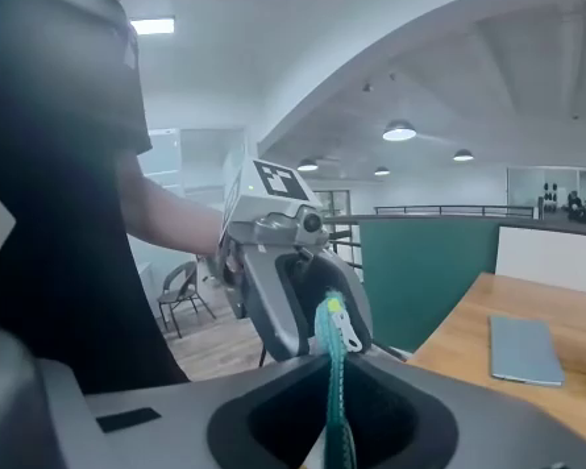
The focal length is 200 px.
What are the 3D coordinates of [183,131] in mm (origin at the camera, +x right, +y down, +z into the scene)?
(-1582, -1448, 2640)

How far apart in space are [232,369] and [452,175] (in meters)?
5.675

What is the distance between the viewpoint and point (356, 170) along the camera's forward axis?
5.388 metres

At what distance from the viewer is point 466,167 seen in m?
3.566

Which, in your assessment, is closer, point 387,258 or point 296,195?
point 296,195

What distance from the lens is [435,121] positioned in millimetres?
3239

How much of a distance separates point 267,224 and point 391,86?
3.775 m

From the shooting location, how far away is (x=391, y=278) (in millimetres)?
989

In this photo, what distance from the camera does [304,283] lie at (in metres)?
0.185

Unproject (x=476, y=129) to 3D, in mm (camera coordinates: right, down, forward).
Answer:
(3914, -2533, 3057)

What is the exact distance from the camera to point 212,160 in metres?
3.139

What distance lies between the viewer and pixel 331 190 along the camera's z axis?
18.654 ft

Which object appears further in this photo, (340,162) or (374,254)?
(340,162)

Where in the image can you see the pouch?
(337, 365)

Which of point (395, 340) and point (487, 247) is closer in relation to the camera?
point (487, 247)

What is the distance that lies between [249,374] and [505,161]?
5.654 m

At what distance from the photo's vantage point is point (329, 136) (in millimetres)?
4388

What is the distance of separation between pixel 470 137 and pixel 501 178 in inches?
47.29
